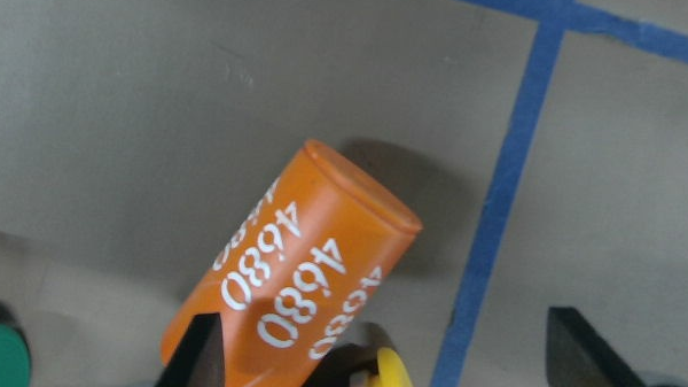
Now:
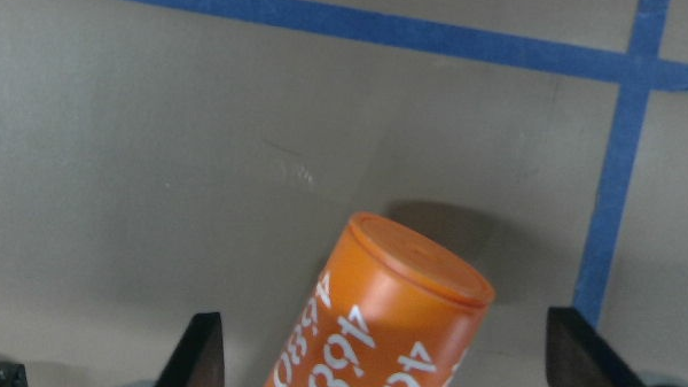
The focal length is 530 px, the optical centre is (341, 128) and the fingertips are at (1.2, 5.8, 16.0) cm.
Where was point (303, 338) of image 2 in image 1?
[244, 228]
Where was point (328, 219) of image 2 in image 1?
[266, 126]
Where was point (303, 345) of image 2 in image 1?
[243, 233]
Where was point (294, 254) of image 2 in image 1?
[235, 159]
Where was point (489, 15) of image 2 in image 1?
out of view
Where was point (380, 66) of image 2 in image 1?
out of view
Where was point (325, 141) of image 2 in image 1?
[268, 49]
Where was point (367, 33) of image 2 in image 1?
out of view
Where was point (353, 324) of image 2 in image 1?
[287, 217]
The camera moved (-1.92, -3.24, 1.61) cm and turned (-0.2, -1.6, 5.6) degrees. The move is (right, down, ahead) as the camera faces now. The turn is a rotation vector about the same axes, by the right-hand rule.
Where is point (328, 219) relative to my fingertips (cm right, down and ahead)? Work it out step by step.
Same point in image 1: (266, 126)
Lens distortion: small
Without the rotation = (266, 126) rotated by (0.2, 1.6, -5.6) degrees = (281, 131)
Parallax in y = 131 - 219 = -88 px
Pixels from centre = 131 - 128 = 3 px
Depth = (focal length * move down - pixels from centre * move ahead) / parallax = (530 * (-3.24) - 3 * 1.61) / (-88) = (-1717.2 - 4.83) / (-88) = -1722.03 / (-88) = 19.6 cm
Right of the camera = (x - centre x) * depth / focal length = (328 - 341) * 19.6 / 530 = -0.5 cm
Down from the camera = (y - centre y) * depth / focal length = (219 - 128) * 19.6 / 530 = 3.4 cm
Offset = (right, down, depth) - fingertips = (-0.5, 3.4, 19.6) - (1.2, 5.8, 16.0) = (-1.7, -2.4, 3.6) cm
Between the fingers? no
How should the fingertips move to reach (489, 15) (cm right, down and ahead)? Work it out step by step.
Same point in image 1: out of view, so can't triangulate
Estimated depth ~ 17.6 cm
Right of the camera = (x - centre x) * depth / focal length = (489 - 341) * 17.6 / 530 = 4.9 cm
Down from the camera = (y - centre y) * depth / focal length = (15 - 128) * 17.6 / 530 = -3.8 cm
Offset = (right, down, depth) - fingertips = (4.9, -3.8, 17.6) - (1.2, 5.8, 16.0) = (3.7, -9.6, 1.6) cm
Between the fingers? no
